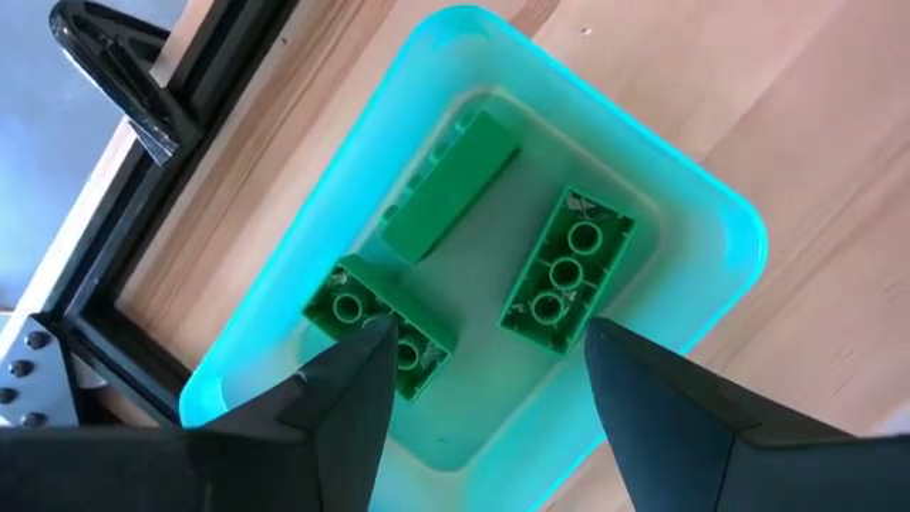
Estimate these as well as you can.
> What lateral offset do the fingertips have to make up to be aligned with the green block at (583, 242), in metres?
Roughly 0.041 m right for the green block at (583, 242).
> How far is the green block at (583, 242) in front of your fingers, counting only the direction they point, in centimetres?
The green block at (583, 242): 8.5 cm.
